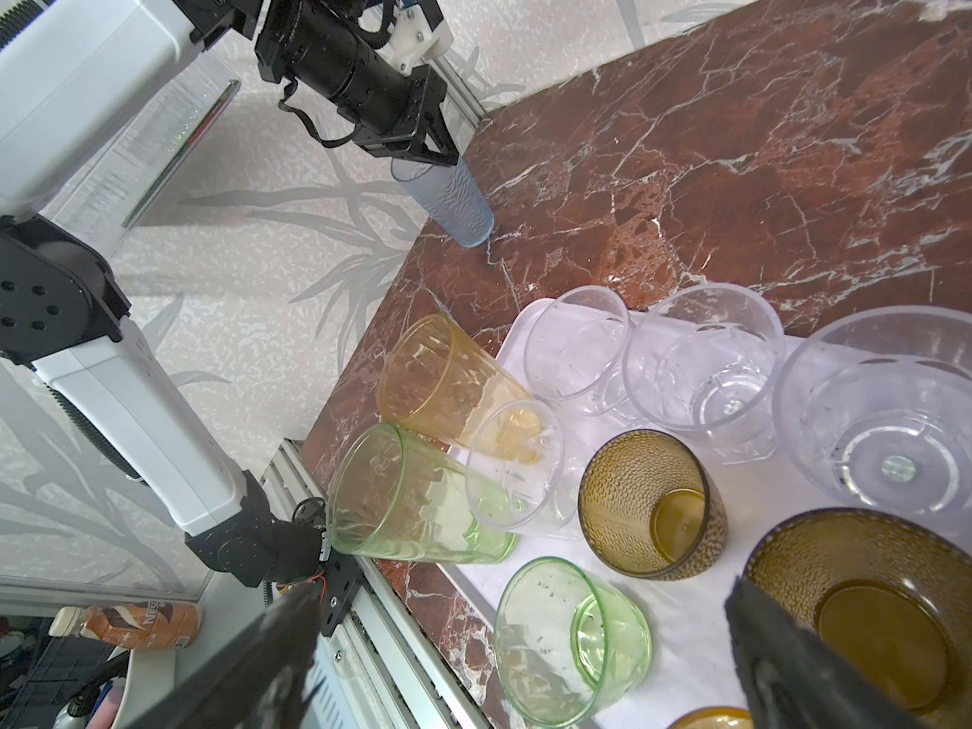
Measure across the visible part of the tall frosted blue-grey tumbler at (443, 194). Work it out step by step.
Physical size ≈ 7.2 cm
Edges: (427, 211), (468, 170)
Size in the image = √((468 − 427)² + (211 − 170)²) = 58 px
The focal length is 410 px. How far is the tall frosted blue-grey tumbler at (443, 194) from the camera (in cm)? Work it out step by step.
Depth = focal length × physical size ÷ size in the image = 410 × 7.2 ÷ 58 = 50.9 cm
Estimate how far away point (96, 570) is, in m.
0.635
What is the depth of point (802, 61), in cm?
38.0
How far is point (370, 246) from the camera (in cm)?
81.0
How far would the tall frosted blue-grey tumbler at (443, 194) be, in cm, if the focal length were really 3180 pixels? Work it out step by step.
Depth = focal length × physical size ÷ size in the image = 3180 × 7.2 ÷ 58 = 394.8 cm
